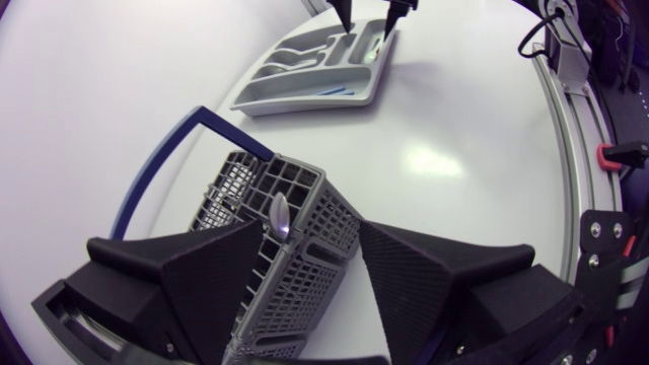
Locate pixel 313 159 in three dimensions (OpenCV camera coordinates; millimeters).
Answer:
(-2, -9, 362)

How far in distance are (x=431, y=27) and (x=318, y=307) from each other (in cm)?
54.6

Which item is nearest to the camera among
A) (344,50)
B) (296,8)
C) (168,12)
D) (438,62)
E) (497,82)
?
(497,82)

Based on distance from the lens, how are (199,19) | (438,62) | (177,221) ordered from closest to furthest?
(438,62) → (177,221) → (199,19)

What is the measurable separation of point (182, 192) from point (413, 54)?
65.8 cm

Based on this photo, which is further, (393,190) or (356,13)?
(356,13)

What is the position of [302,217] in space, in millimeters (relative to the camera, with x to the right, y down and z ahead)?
(-9, 37, 163)

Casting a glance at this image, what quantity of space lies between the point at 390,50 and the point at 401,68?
7.7cm

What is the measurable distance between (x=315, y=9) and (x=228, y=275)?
994 mm

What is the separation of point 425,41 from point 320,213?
0.410 metres

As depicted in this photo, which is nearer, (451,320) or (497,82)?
(451,320)

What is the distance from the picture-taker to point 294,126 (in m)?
0.437

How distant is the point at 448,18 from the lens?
378 millimetres

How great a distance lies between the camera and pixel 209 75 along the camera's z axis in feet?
2.360

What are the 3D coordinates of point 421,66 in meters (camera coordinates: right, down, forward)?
(0.187, -0.174, 0.347)

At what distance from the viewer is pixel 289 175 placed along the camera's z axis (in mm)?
198

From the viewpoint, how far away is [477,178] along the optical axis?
0.698ft

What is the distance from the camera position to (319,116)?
0.412 metres

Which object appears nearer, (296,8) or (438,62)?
(438,62)

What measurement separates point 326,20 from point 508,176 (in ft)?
2.445

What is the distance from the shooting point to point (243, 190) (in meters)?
0.211

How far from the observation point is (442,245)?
2.25 inches

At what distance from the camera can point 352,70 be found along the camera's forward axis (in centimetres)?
38.4
